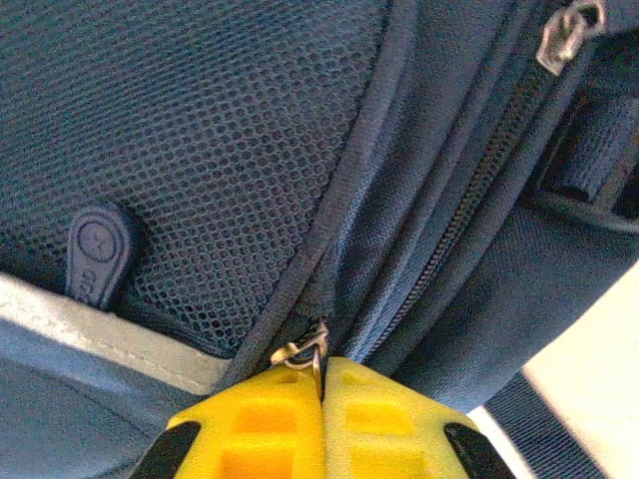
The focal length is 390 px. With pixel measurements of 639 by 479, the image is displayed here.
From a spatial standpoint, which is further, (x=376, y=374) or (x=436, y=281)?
(x=436, y=281)

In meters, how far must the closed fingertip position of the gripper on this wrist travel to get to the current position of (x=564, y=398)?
0.13

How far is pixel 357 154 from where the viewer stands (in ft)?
0.25

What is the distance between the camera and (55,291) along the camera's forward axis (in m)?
0.08

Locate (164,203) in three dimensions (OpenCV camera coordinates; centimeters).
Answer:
(-3.1, -0.7, 8.0)

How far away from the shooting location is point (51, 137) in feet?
0.27

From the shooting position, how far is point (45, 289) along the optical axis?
0.08m

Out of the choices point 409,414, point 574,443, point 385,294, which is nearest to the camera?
point 409,414

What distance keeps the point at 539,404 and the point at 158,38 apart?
19.3cm

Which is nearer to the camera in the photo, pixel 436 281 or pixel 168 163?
pixel 168 163

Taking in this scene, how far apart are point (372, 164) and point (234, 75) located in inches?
1.32

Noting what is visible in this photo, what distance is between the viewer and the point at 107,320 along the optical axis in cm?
8.2

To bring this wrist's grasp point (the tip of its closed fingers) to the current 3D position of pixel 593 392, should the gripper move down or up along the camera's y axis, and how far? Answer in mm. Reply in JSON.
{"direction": "down", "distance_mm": 31}

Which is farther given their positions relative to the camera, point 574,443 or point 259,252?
point 574,443

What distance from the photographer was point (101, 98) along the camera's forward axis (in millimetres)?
82

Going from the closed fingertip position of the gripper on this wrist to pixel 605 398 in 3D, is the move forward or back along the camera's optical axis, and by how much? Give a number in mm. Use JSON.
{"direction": "forward", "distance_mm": 68}

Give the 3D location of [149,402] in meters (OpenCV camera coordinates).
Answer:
(-0.037, 0.036, 0.086)

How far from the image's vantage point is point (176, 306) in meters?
0.08

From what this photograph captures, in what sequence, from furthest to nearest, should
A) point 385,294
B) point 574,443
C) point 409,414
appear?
point 574,443
point 385,294
point 409,414

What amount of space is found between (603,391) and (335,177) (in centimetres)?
16.2

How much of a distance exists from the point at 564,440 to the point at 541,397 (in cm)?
2.0

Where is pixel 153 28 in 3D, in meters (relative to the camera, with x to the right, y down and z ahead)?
(-0.035, -0.044, 0.082)

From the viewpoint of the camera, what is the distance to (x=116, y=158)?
0.08 m

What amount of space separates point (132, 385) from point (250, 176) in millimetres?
52

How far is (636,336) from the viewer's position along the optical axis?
0.16 m

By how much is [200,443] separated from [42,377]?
5.7cm

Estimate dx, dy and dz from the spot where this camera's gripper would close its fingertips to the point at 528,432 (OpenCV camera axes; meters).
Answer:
(0.091, 0.051, 0.075)
